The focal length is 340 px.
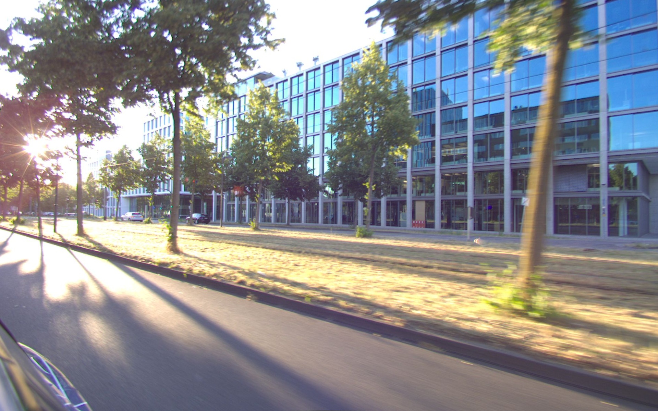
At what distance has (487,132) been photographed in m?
37.2

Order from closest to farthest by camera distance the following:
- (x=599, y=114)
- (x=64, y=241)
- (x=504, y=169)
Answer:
(x=64, y=241) < (x=599, y=114) < (x=504, y=169)

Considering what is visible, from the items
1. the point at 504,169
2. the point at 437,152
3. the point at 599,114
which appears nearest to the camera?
the point at 599,114

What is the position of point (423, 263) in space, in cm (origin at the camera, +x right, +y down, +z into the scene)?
(269, 155, 927)

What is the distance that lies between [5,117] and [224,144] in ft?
191

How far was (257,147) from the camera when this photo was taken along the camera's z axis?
1045 inches

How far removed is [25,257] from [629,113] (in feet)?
136

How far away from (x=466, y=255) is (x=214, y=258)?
8.01 metres

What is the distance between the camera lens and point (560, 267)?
28.5 feet

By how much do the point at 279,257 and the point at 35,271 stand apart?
598 centimetres

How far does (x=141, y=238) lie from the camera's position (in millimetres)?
17199

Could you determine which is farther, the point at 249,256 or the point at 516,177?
the point at 516,177

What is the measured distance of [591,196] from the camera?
32426mm

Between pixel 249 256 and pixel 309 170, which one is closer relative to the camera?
pixel 249 256

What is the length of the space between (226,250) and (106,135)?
8.69 m

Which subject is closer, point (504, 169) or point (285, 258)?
point (285, 258)

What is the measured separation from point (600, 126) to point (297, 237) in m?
29.7

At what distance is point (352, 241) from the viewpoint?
1739 cm

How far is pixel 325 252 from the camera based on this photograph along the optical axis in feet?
38.4

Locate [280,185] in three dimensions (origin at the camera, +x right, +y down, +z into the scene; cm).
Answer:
(-516, -219, 4035)

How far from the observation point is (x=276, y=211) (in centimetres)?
6245

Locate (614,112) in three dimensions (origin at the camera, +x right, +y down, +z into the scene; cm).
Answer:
(2569, -788, 3023)

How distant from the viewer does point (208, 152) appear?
99.7 feet
